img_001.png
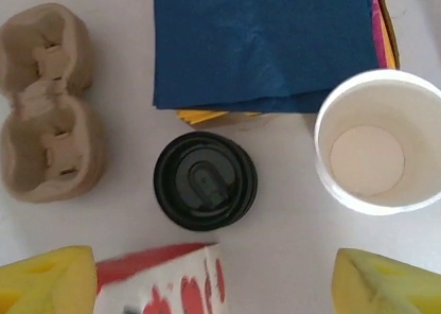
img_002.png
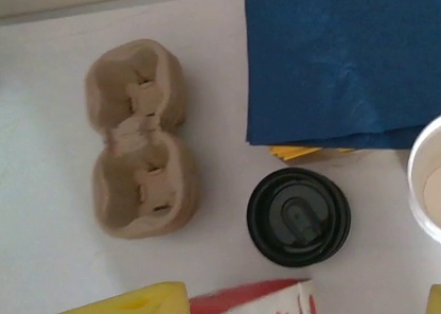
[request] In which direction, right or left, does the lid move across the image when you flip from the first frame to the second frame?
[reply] right
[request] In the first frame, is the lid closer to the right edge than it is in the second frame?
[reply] no
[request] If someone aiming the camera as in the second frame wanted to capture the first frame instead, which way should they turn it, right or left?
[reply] right
